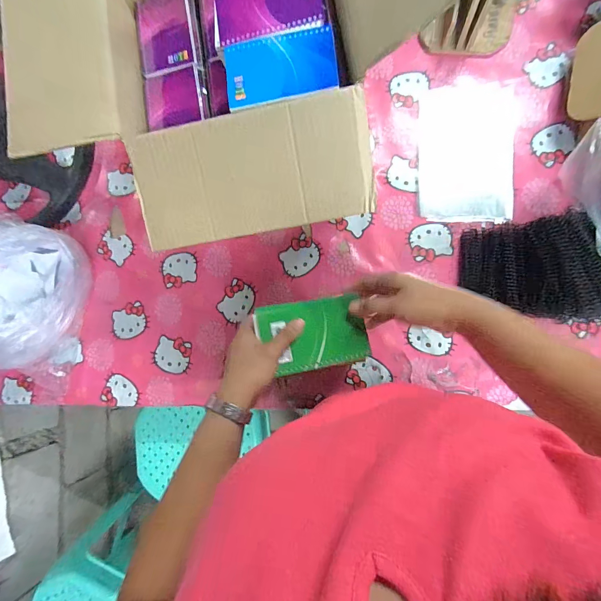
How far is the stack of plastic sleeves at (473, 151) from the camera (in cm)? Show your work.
Endpoints: (467, 80), (467, 222)
Actual size ≈ 28.0 cm
Size in the image = 222 - 80 = 142 px
Focal length ≈ 330 px
Distance from the camera = focal length × actual size / size in the image = 330 × 28.0 / 142 = 65.1 cm
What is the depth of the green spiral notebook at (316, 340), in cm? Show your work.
Endpoints: (260, 341), (363, 321)
Actual size ≈ 13.2 cm
Size in the image = √((363 - 260)² + (341 - 321)²) = 105 px
Distance from the camera = focal length × actual size / size in the image = 330 × 13.2 / 105 = 41.5 cm
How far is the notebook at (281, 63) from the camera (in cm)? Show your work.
Endpoints: (226, 79), (336, 56)
Actual size ≈ 13.4 cm
Size in the image = √((336 - 226)² + (79 - 56)²) = 112 px
Distance from the camera = focal length × actual size / size in the image = 330 × 13.4 / 112 = 39.5 cm
